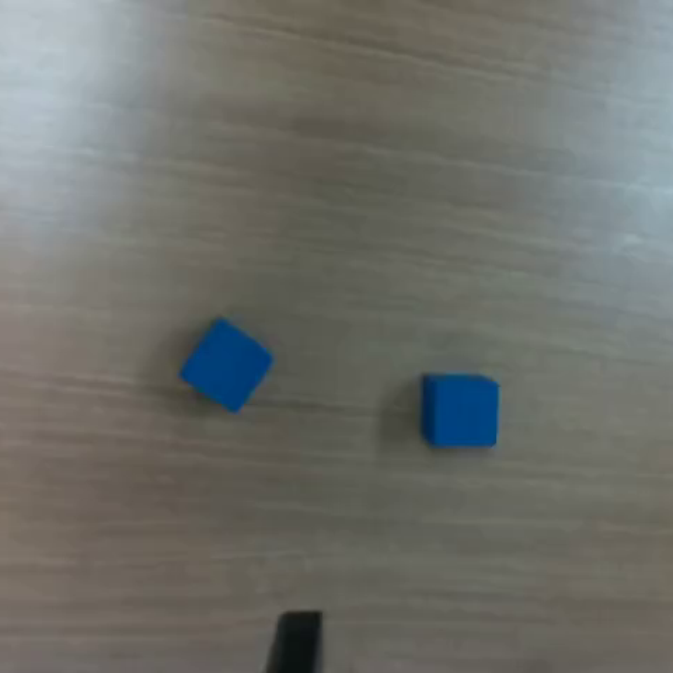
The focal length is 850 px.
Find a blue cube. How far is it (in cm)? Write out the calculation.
Position in the image: (229, 363)
Endpoints: (206, 396), (248, 336)
Size in pixels = sqrt((248 - 206)**2 + (396 - 336)**2) = 73 px
Actual size ~ 2.6 cm
Distance from the camera = focal length * actual size / size in pixels = 850 * 2.6 / 73 = 30.3 cm
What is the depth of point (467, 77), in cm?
34.9
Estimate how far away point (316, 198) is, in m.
0.340
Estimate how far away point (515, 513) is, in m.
0.366
